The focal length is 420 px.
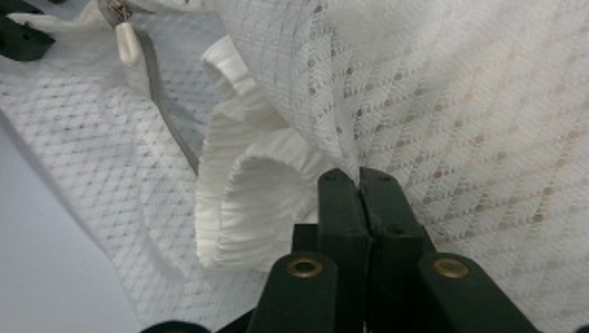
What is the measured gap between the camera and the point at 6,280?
21.8 cm

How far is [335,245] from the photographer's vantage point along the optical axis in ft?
0.26

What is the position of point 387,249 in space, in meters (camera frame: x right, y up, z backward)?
(0.018, -0.016, -0.077)

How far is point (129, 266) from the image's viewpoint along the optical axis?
0.21m

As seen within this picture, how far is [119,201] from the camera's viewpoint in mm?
223

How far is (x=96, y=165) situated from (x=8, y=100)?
0.233 feet

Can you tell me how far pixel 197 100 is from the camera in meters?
0.24

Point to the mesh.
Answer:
(505, 92)

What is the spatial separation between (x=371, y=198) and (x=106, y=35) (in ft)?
0.69

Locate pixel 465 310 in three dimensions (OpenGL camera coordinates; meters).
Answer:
(0.025, -0.021, -0.059)

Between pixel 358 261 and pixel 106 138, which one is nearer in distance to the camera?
pixel 358 261

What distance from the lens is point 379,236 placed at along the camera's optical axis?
0.258 ft

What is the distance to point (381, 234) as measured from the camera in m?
0.08

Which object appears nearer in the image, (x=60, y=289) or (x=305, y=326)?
(x=305, y=326)

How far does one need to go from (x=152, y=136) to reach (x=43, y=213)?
0.233 ft

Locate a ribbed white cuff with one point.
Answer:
(249, 186)

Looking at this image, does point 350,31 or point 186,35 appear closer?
point 350,31

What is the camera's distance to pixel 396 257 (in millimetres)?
77

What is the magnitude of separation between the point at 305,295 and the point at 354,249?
0.02 m
